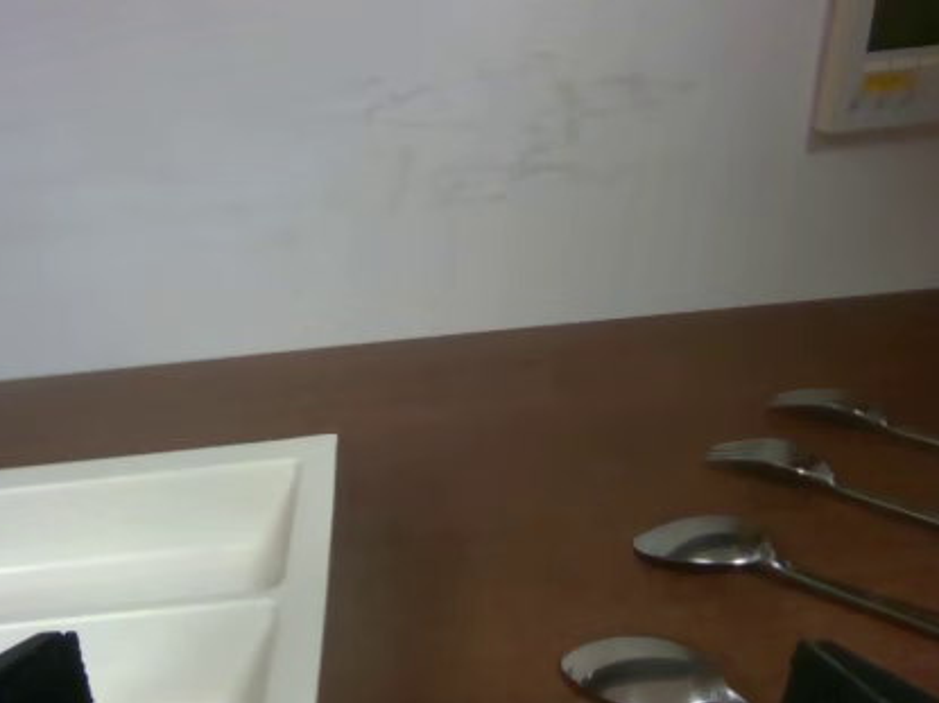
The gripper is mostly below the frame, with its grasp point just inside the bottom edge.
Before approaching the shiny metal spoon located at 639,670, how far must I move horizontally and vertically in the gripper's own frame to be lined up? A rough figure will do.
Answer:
88mm right and 160mm down.
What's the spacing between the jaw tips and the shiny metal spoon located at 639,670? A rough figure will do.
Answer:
About 245mm.
